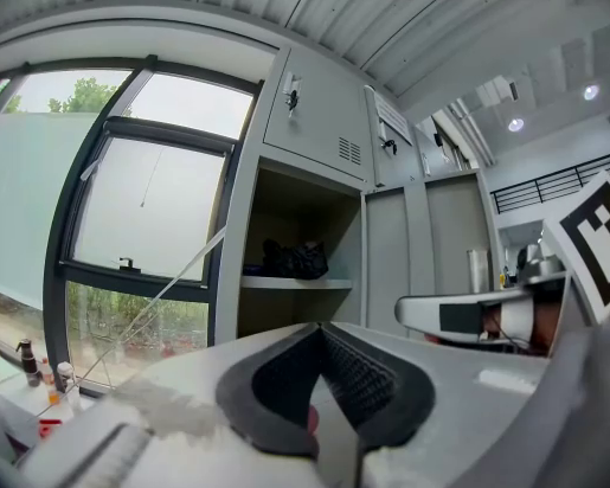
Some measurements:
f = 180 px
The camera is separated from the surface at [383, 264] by 35.2 centimetres.
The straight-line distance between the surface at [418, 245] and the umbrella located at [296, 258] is 23.4 centimetres.
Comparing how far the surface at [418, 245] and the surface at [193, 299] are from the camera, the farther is the surface at [193, 299].
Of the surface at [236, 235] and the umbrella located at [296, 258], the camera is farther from the umbrella located at [296, 258].
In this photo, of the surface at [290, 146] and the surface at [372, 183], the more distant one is the surface at [372, 183].
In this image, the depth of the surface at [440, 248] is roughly 28.1 centimetres.
